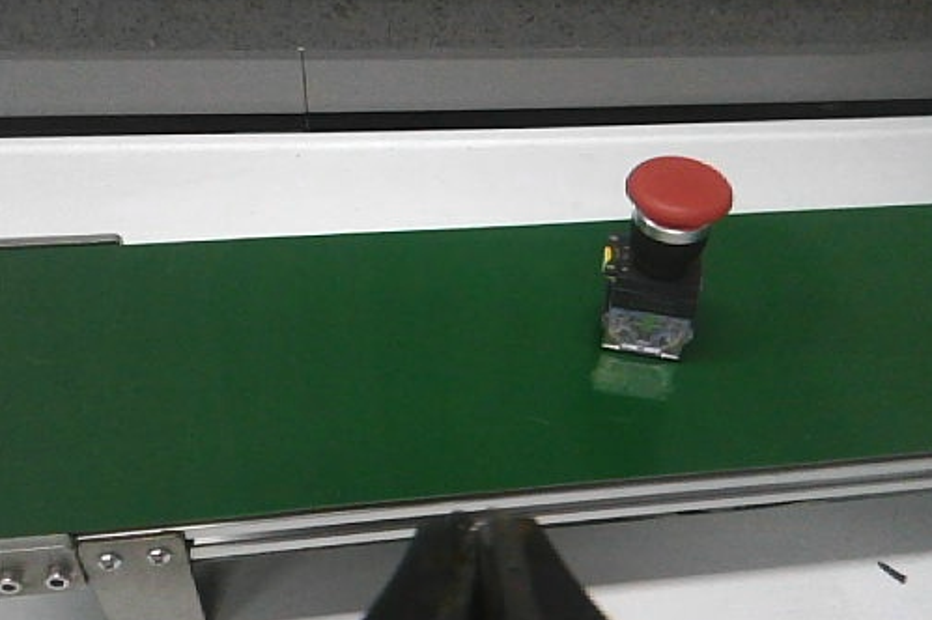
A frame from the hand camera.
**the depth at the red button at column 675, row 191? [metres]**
0.332 m

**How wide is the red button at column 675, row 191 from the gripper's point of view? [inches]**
1.4 in

